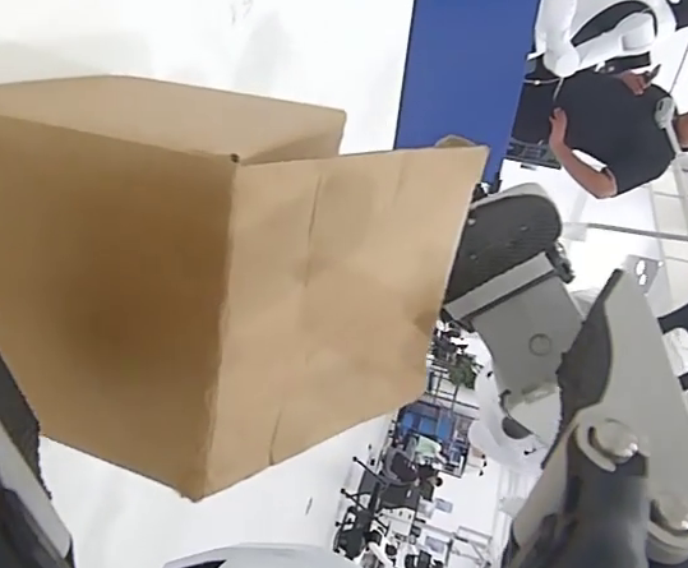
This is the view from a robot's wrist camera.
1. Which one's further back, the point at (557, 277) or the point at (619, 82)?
The point at (619, 82)
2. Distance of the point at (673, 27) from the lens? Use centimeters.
225.0 cm
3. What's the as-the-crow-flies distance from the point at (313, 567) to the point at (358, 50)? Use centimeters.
44.2 cm
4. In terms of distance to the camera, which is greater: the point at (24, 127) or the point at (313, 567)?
The point at (313, 567)
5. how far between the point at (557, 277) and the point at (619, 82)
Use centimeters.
243.1 cm
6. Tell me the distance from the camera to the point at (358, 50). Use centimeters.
47.0 cm
